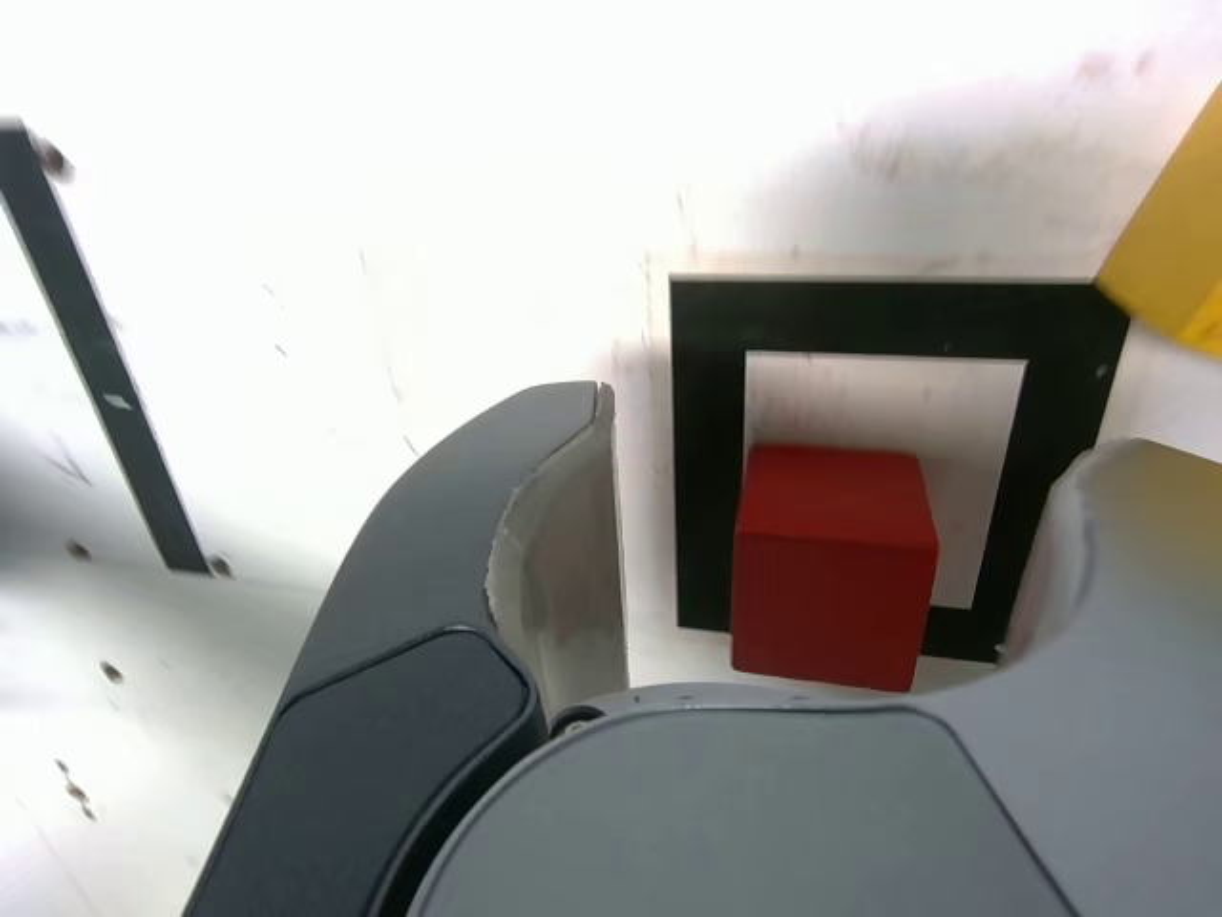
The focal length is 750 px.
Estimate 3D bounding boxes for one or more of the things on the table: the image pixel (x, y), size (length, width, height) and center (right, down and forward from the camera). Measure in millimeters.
1. red cube: [837, 551]; [39, 39, 41]; [51, 23, 176] mm

